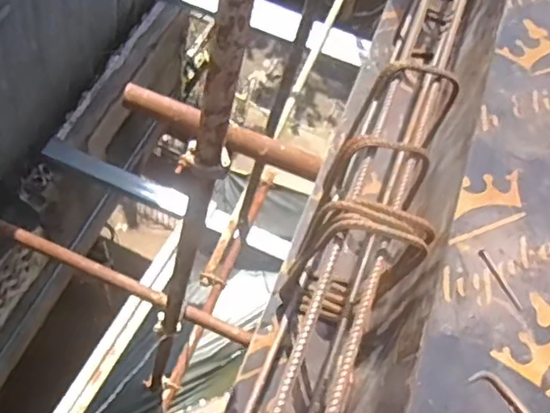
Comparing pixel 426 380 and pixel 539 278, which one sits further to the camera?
pixel 539 278

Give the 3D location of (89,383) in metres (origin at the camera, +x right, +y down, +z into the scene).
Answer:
(-0.788, 0.745, 2.574)

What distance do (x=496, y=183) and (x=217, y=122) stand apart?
42.0 centimetres

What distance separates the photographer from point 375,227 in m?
0.708

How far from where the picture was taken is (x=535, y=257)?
0.740m

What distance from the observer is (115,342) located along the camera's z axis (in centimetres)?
262.0

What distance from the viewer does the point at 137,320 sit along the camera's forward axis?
264.6 centimetres

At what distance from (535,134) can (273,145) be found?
444 mm

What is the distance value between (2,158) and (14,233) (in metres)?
0.784

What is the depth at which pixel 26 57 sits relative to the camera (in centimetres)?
245.7

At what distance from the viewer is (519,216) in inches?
29.99

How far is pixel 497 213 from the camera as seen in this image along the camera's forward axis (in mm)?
759

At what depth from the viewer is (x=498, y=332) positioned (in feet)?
2.246

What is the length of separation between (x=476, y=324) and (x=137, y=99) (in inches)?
27.19

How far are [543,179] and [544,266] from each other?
0.119 m

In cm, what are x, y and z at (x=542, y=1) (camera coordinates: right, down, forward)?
(40.7, -31.6, 96.6)

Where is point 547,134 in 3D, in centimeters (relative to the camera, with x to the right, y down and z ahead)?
(35.4, -9.6, 83.6)

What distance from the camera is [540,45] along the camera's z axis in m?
0.917

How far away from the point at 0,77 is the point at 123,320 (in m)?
1.122
